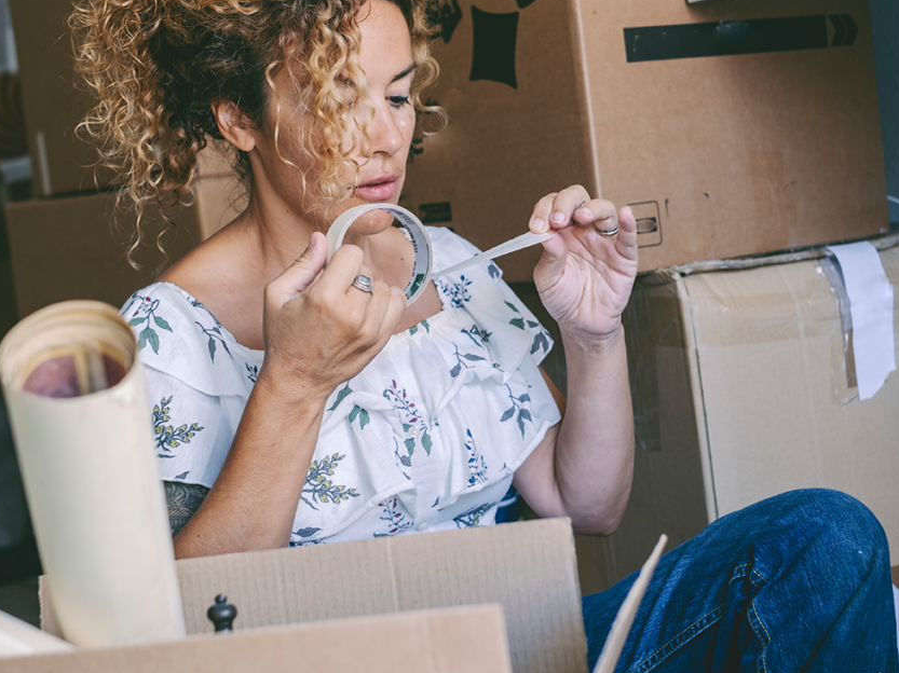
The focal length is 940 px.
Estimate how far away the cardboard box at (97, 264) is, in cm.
141.0
